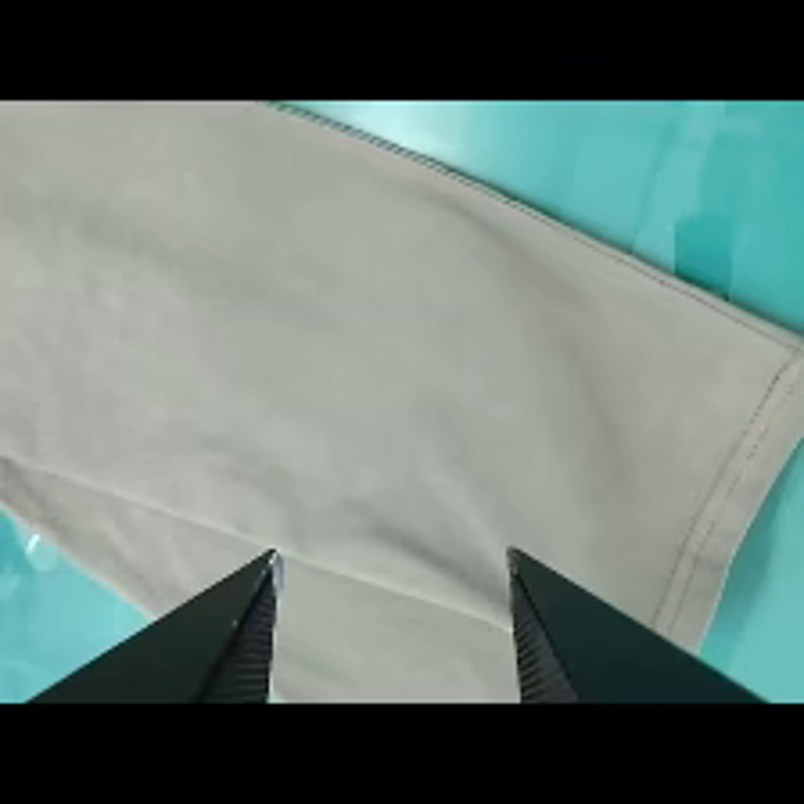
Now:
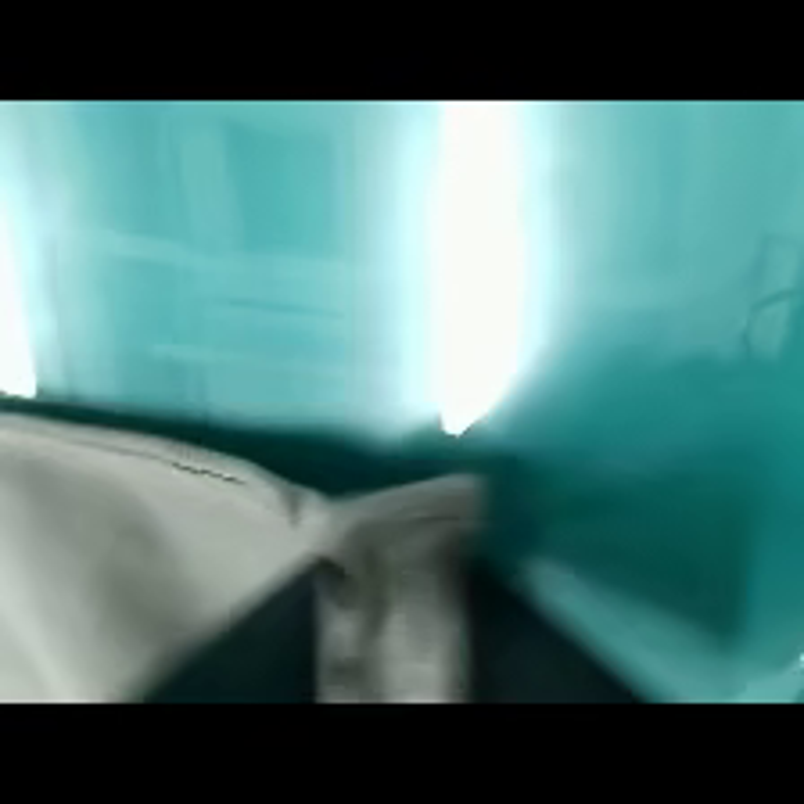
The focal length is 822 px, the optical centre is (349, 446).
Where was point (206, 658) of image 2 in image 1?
on the gripper
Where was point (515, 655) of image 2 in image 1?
on the gripper
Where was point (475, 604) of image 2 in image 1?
on the gripper
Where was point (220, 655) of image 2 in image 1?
on the gripper
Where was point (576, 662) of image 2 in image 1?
on the gripper
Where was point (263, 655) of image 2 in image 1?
on the gripper
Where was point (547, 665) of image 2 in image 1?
on the gripper
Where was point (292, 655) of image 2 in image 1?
on the gripper
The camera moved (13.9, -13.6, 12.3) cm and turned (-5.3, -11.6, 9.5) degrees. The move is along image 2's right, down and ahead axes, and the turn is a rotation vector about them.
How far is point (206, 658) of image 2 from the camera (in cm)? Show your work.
In image 1: it moves with the camera, so can't triangulate
Estimated depth ≈ 11.8 cm
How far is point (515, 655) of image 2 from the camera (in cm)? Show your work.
In image 1: it moves with the camera, so can't triangulate
Estimated depth ≈ 11.6 cm
